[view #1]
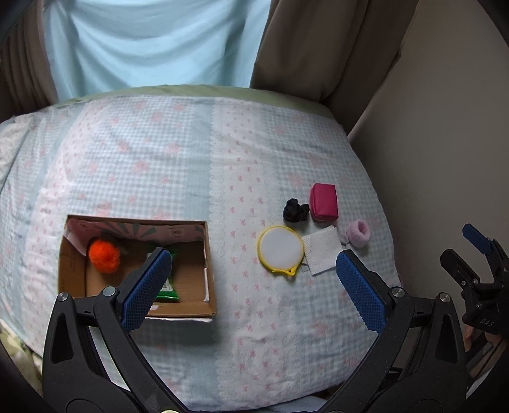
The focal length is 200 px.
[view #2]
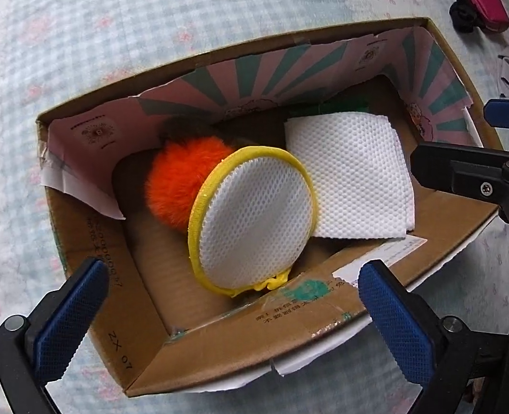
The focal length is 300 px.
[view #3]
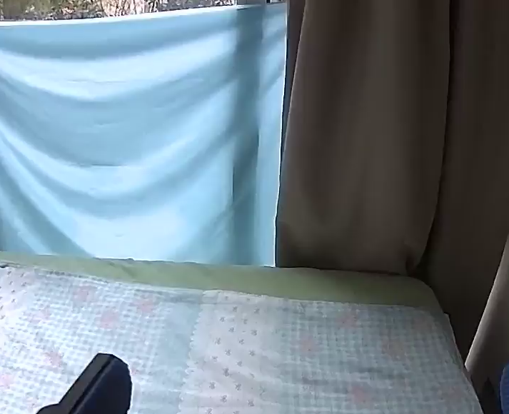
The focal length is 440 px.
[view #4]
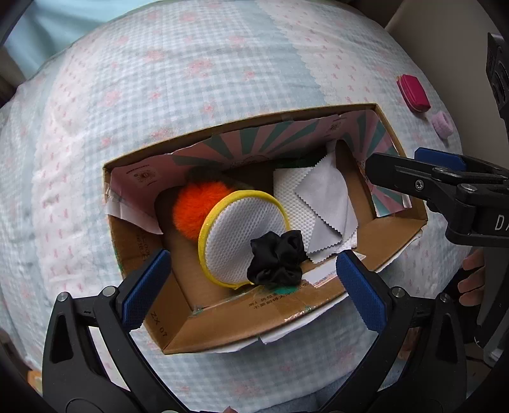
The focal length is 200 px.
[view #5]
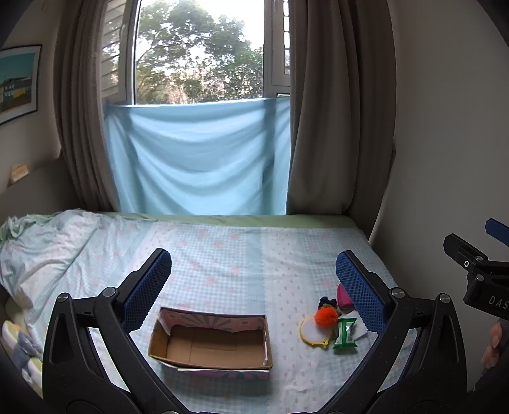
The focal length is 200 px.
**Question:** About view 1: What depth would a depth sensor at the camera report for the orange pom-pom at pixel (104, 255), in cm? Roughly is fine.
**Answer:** Roughly 29 cm.

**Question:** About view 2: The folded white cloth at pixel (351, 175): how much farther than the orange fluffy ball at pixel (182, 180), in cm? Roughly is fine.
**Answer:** About 4 cm.

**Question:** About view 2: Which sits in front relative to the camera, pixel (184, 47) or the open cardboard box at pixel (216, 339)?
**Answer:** The open cardboard box at pixel (216, 339) is nearer.

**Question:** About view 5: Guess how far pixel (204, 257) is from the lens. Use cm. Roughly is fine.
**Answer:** Maybe 80 cm.

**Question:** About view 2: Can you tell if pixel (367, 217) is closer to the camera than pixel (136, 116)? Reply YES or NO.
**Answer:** NO

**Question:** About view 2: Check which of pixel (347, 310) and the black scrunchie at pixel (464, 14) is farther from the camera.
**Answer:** My answer is the black scrunchie at pixel (464, 14).

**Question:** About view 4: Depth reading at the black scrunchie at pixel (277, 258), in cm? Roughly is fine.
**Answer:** Looks like 17 cm.

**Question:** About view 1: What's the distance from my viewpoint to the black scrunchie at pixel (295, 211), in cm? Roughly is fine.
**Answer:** Somewhere near 45 cm.

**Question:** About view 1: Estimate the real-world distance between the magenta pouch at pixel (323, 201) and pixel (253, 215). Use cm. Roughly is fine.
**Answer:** 18 cm

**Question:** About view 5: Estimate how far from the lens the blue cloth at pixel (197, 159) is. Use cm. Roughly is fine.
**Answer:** That's 117 cm.

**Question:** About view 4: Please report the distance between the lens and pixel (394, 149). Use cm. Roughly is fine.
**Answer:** Estimated at 19 cm.

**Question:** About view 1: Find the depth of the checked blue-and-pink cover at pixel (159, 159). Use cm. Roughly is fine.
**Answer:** Close to 50 cm.

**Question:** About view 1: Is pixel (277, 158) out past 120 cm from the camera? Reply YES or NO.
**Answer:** NO

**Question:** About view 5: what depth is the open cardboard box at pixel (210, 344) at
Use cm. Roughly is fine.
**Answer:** The depth is 45 cm.

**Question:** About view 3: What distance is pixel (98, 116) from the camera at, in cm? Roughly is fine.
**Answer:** Roughly 119 cm from the viewpoint.

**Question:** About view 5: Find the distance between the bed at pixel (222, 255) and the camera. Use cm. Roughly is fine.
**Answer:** Estimated at 82 cm.

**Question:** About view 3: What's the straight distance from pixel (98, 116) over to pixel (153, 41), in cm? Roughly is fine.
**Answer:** Best guess: 27 cm.

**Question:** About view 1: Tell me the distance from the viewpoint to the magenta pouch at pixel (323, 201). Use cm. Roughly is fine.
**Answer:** Somewhere near 48 cm.

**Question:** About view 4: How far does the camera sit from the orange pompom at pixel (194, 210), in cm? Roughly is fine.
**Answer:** Maybe 18 cm.

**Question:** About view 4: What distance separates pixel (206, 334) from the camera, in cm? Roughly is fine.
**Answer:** About 13 cm.

